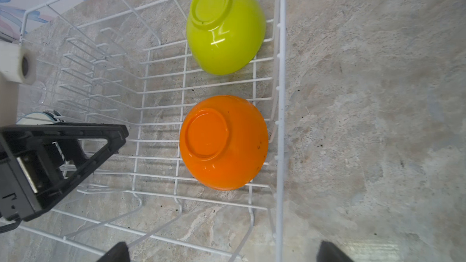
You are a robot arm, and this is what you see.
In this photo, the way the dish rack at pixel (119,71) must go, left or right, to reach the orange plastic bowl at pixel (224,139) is right.
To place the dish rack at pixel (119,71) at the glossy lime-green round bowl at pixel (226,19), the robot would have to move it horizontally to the right in the image.
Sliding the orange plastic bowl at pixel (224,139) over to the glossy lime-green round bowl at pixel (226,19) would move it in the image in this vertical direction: up.
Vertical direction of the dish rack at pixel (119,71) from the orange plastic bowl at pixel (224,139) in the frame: up
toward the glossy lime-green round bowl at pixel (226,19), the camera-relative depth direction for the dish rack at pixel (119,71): closer
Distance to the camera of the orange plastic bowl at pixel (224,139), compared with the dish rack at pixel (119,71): closer.
